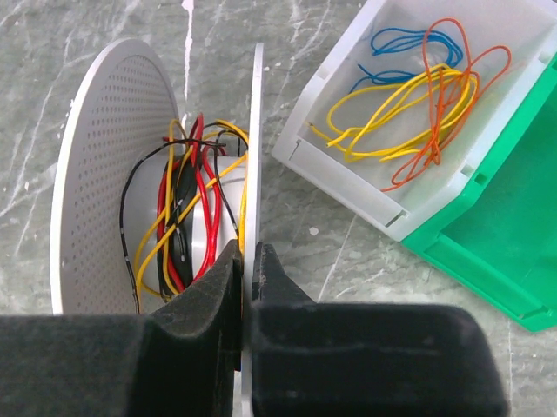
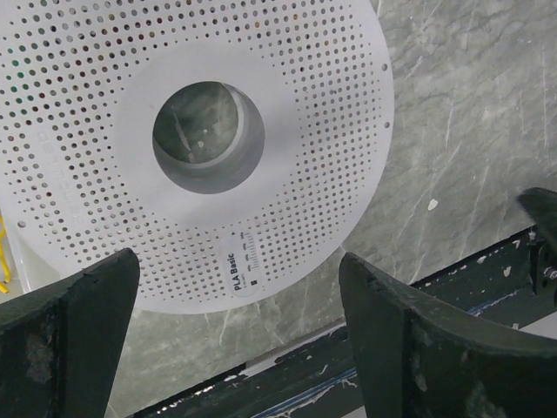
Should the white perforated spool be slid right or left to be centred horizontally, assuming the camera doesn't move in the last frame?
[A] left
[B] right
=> [B] right
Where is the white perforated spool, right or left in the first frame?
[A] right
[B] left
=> [B] left
